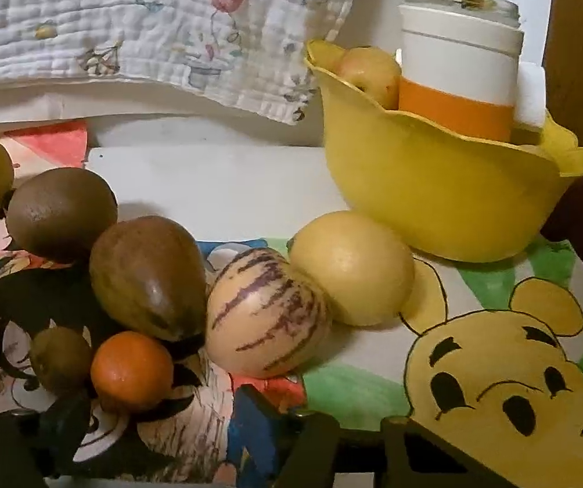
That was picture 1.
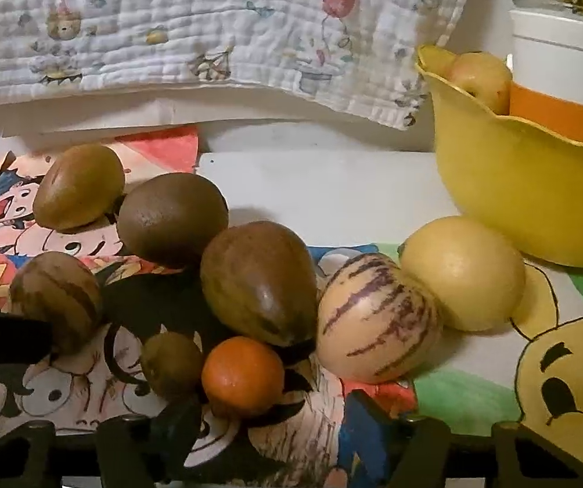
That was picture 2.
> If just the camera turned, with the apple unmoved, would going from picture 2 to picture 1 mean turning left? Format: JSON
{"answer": "no"}
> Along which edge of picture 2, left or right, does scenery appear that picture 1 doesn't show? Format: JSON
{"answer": "left"}
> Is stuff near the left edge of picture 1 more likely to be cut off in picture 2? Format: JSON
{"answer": "no"}
